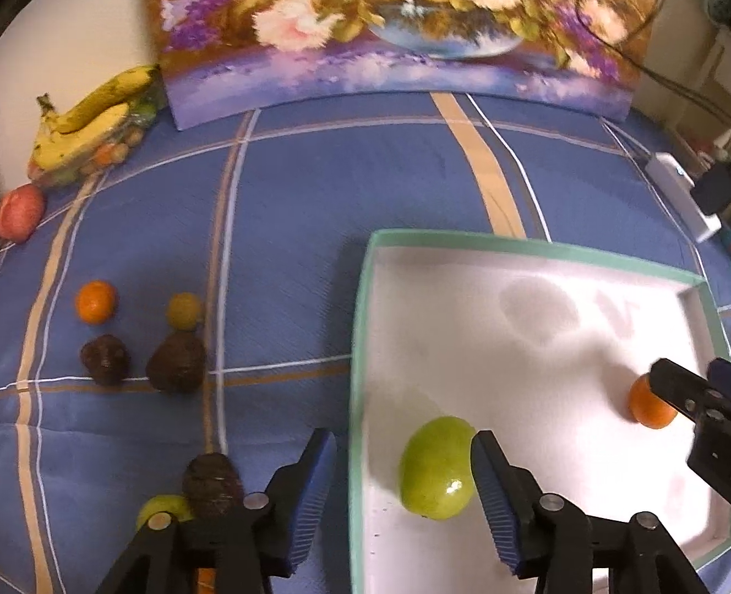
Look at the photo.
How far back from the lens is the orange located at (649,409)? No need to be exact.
Approx. 139 mm

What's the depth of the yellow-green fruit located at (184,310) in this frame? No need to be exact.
Approx. 188 mm

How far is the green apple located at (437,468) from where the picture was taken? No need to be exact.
Approx. 127 mm

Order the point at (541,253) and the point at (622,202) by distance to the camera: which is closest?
The point at (541,253)

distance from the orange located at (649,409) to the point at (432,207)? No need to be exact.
Approx. 200 mm

